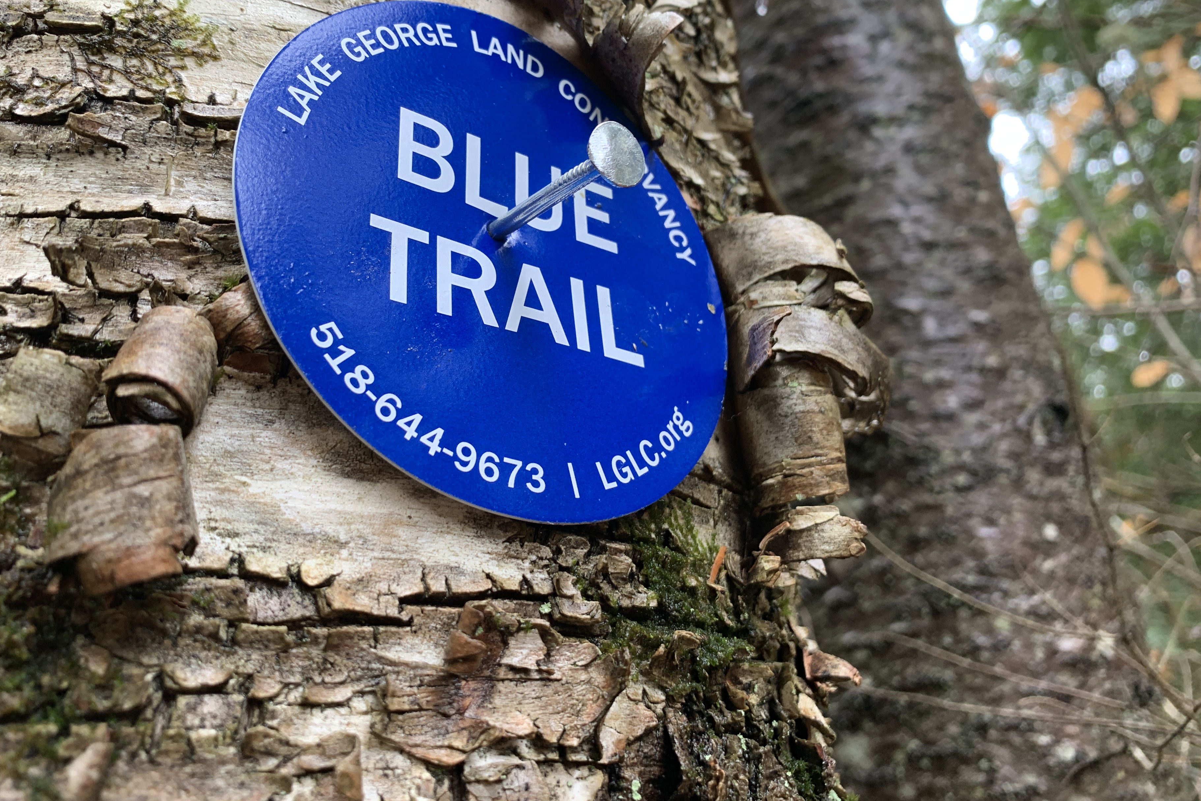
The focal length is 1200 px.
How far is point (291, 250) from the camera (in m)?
0.142
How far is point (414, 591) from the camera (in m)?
0.137
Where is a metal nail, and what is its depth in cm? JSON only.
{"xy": [599, 164], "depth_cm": 14.9}
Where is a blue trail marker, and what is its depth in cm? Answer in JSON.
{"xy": [461, 301], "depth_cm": 15.1}
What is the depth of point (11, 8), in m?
0.152
